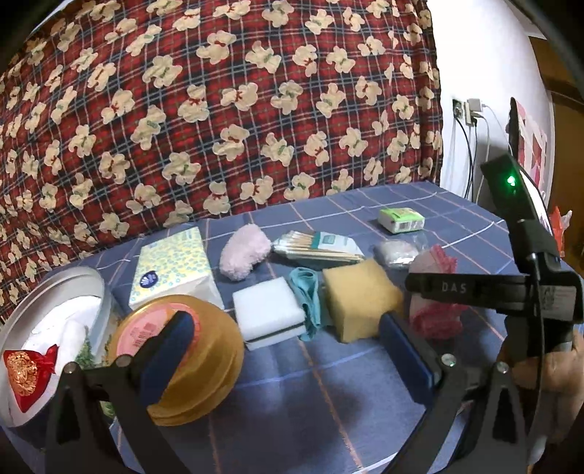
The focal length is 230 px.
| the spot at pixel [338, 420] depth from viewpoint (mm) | 116 |
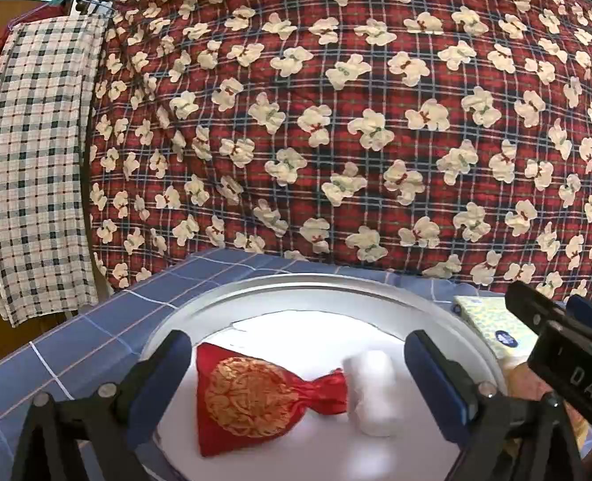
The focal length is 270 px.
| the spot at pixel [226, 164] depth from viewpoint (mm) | 510 |
